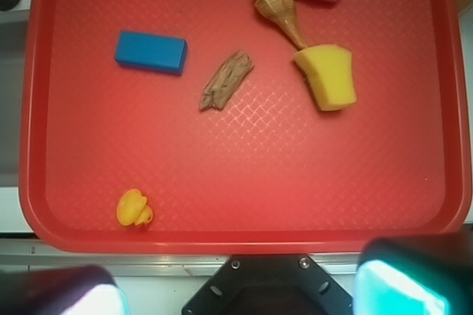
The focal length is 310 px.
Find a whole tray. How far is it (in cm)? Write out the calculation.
Pixel: (241, 236)
Opposite edges: (23, 98), (463, 98)
Apparent span = 463 - 23 = 440 px
True span ≈ 40.6 cm
Distance = focal length · true span / apparent span = 310 · 40.6 / 440 = 28.6 cm
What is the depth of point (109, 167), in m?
0.28
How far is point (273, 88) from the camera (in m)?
0.29
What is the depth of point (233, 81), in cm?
27.5
